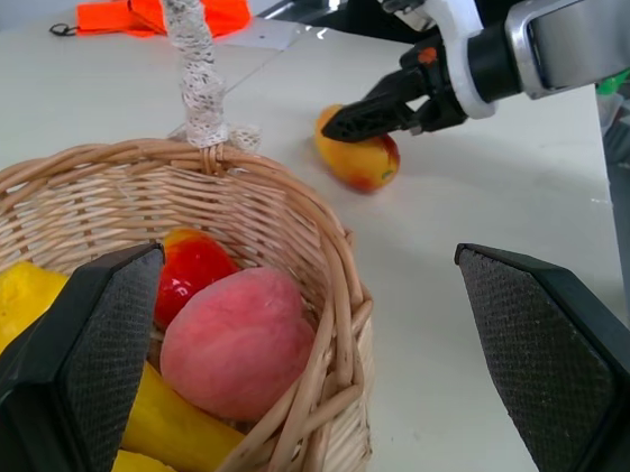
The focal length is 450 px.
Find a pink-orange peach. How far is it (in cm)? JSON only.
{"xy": [236, 341], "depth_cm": 17.5}
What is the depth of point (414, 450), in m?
0.21
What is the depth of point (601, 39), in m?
0.23
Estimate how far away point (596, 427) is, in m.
0.06
